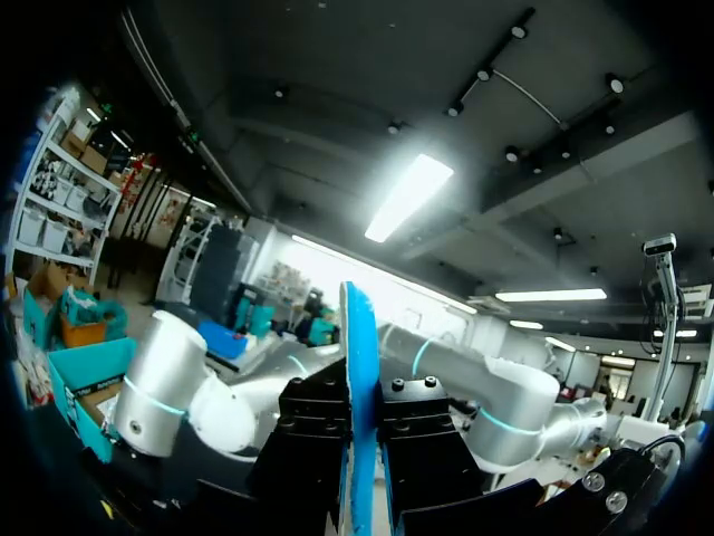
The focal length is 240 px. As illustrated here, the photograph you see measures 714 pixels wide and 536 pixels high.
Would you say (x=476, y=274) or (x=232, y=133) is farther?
(x=476, y=274)

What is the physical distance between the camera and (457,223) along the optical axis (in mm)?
2758

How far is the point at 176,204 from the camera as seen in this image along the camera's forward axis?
3.60m

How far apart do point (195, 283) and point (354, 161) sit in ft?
7.26

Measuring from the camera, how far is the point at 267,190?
4122 mm

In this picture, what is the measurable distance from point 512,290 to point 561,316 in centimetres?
187.8

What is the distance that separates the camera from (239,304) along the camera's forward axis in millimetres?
2180

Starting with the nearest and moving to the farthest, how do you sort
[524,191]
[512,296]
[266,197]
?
1. [524,191]
2. [512,296]
3. [266,197]

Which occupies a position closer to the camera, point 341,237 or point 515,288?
point 515,288

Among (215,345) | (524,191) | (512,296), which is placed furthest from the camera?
(512,296)

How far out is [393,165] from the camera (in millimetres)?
2564

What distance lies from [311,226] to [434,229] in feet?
8.20

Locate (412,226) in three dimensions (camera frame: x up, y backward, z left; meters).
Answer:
(0.782, -3.704, -0.777)

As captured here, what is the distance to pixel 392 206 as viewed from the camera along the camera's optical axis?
7.370 ft

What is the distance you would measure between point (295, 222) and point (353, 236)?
123.2 centimetres

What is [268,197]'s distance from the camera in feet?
13.97

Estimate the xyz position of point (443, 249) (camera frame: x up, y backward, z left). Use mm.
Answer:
(439, -3966, -1391)

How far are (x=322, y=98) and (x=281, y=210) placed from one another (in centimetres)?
304.6

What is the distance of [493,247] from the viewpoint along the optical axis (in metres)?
3.15

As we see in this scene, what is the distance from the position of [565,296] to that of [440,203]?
2.64m

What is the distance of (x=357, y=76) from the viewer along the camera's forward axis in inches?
60.67

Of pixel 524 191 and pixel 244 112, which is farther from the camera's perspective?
pixel 244 112

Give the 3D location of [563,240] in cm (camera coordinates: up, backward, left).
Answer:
(47.7, -239.8, -279.9)
